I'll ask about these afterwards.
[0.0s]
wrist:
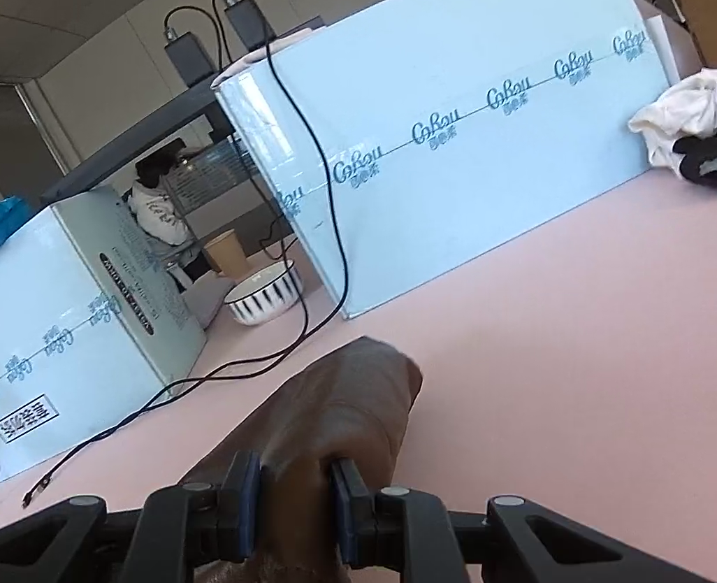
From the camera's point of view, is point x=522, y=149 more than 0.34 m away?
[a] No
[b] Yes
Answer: b
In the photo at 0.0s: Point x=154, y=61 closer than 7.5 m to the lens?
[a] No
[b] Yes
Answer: b
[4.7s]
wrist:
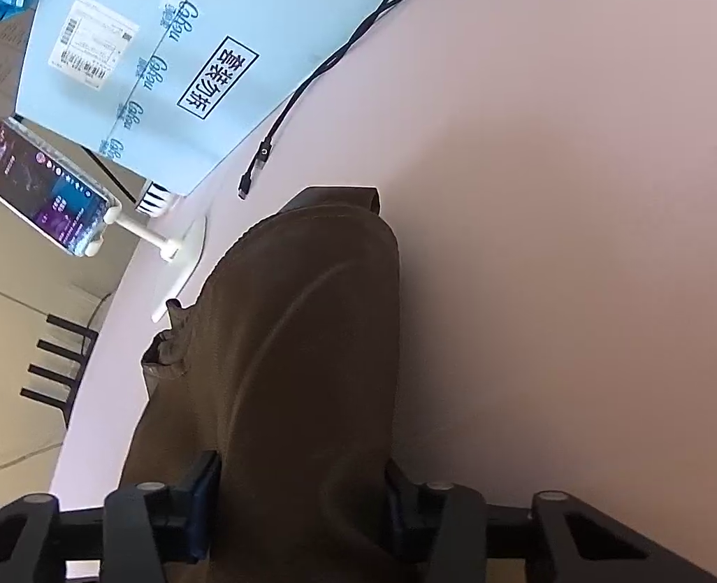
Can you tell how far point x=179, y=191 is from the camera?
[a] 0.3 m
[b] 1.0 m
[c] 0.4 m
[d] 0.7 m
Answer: d
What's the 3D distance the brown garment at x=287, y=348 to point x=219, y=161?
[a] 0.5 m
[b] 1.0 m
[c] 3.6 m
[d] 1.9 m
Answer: a
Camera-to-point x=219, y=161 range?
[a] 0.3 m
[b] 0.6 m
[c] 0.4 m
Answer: b
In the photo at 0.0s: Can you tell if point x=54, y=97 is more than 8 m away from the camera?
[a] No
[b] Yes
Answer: a
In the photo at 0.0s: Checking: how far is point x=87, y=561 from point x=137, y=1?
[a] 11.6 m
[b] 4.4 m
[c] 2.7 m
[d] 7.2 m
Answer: b
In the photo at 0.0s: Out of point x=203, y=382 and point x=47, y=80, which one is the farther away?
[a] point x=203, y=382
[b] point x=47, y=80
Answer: b
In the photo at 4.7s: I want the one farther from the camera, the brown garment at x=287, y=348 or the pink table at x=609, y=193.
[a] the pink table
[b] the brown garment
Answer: a
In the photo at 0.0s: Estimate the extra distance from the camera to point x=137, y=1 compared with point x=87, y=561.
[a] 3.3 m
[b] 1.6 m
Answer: a
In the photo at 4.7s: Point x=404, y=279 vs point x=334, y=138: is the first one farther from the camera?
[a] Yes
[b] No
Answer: b
